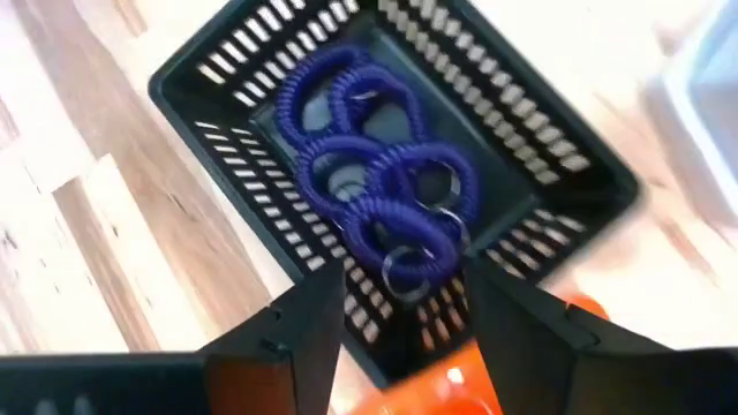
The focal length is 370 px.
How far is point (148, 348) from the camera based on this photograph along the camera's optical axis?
0.204m

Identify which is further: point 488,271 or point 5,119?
point 5,119

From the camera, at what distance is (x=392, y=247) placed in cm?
17.6

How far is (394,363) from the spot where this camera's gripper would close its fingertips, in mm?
47

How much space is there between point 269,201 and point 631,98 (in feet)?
0.552

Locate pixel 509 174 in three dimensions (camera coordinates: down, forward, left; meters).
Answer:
(-0.016, 0.174, -0.064)

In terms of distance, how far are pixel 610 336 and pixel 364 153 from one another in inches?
4.54

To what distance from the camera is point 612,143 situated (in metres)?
0.170

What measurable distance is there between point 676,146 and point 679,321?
0.252 ft

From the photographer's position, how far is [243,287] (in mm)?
197

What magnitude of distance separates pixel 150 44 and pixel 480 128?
188mm

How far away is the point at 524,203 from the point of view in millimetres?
172

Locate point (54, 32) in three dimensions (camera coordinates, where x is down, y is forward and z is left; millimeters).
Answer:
(-105, 220, 189)

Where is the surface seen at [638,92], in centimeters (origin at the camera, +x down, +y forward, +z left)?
(-5.3, 17.0, -12.1)

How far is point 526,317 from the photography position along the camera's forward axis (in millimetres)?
72

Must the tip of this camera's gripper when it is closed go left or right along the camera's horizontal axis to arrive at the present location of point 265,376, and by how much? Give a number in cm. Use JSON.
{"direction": "left", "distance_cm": 2.5}

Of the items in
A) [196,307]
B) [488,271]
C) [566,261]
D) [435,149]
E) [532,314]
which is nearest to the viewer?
[532,314]

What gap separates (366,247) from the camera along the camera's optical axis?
166 millimetres

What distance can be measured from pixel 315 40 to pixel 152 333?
0.583ft

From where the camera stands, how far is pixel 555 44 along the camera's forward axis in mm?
176

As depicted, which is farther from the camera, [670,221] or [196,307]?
[196,307]

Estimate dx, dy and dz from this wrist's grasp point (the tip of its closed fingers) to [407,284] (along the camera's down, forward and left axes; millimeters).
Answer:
(17, 67, -6)

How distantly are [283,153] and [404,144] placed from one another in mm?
67

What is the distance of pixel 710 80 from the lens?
0.135 metres

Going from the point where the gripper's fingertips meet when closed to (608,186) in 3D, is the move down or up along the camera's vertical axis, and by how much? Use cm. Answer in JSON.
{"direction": "up", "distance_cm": 2.6}

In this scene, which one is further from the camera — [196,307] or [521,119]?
[196,307]

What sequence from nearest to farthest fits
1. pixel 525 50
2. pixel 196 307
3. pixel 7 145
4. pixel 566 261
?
pixel 566 261 < pixel 525 50 < pixel 196 307 < pixel 7 145
